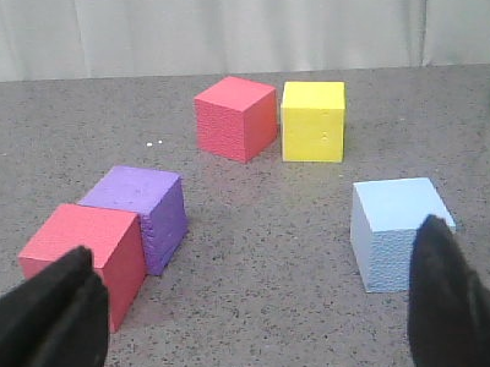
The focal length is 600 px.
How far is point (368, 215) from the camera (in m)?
0.428
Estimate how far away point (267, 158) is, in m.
0.611
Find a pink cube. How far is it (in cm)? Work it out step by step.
Location: (108, 233)
Edges: (44, 223), (142, 284)
Apparent size = sqrt((142 - 44)^2 + (284 - 223)^2) = 115 px
Physical size ≈ 8.3 cm
Depth = focal length * physical size / apparent size = 600 * 8.3 / 115 = 43.3 cm
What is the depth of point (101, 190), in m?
0.465
